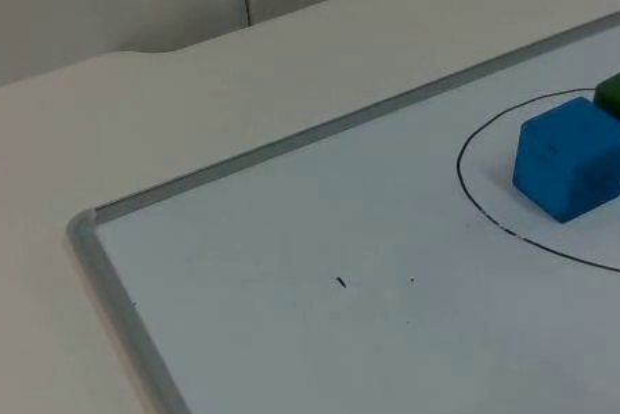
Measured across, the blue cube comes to 7.8 cm.
